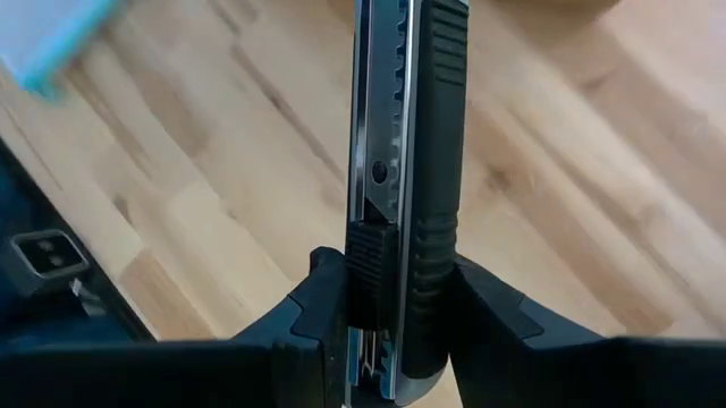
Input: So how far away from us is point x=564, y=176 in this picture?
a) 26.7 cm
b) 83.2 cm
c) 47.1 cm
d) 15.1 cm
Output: a) 26.7 cm
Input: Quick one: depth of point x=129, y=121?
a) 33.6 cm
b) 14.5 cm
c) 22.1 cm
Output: a) 33.6 cm
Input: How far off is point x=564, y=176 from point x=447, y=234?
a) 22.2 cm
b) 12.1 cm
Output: a) 22.2 cm
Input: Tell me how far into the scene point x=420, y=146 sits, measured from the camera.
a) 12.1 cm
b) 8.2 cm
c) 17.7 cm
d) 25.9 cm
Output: b) 8.2 cm
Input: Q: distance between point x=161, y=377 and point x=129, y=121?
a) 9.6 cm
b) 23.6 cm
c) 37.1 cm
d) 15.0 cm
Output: c) 37.1 cm
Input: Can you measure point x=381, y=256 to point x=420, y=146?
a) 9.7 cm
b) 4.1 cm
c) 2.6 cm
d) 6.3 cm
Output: c) 2.6 cm
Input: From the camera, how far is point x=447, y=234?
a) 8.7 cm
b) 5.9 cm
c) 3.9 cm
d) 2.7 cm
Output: a) 8.7 cm
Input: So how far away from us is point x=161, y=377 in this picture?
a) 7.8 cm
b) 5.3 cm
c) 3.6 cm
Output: c) 3.6 cm
